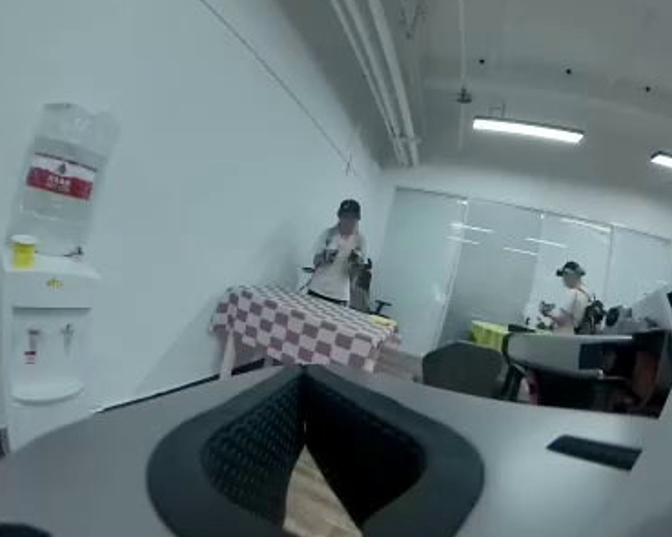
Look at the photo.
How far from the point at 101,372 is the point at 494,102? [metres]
4.612
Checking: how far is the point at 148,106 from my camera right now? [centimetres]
85.8
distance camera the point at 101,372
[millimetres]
959
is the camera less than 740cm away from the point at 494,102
yes
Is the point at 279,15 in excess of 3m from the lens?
no
